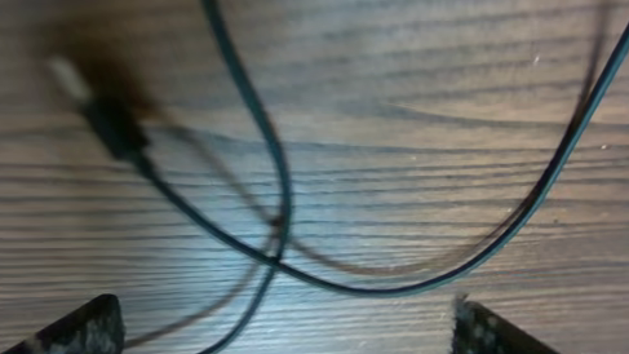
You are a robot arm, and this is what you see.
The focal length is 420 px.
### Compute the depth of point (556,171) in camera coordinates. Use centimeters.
In this image, the depth of point (556,171) is roughly 15.5 cm.

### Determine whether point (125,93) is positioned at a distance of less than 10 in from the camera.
yes

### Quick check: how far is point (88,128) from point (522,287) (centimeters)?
As the crow flies, point (88,128) to point (522,287) is 17.8 cm.

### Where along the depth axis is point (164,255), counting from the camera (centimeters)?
The camera sees point (164,255) at a depth of 14.9 cm.

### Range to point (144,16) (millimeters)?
The camera is separated from point (144,16) by 112 mm.

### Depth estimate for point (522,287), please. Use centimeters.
Point (522,287) has a depth from the camera of 18.2 cm.

